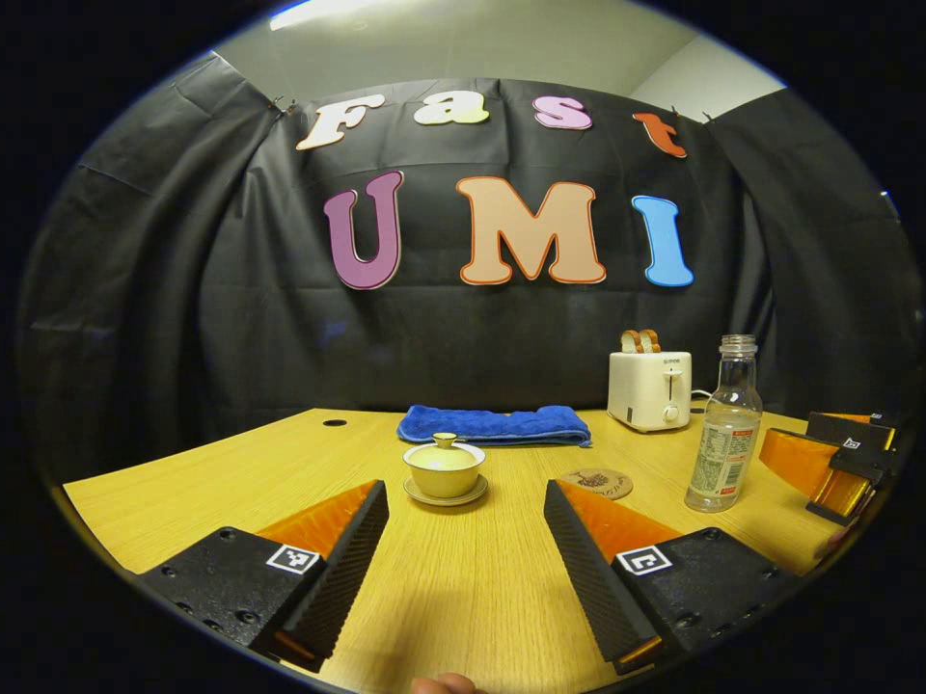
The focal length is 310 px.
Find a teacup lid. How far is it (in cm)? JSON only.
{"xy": [441, 456], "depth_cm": 28.3}
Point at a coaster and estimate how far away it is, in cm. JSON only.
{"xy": [608, 483], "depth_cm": 29.7}
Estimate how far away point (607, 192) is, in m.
0.658
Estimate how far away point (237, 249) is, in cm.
60.1
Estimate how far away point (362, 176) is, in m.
0.662
